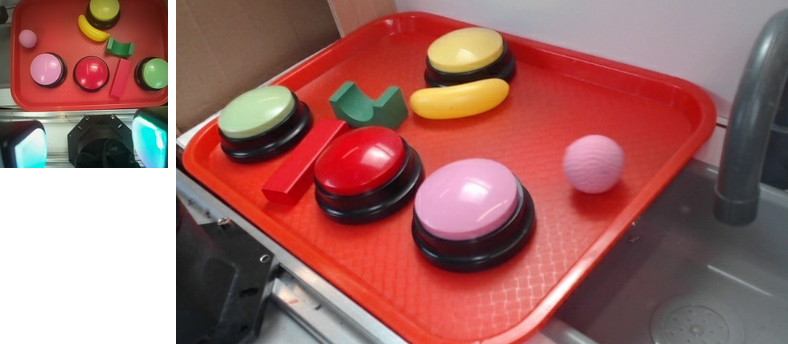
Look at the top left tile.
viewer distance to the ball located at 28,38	26.3 cm
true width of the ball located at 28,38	4.4 cm
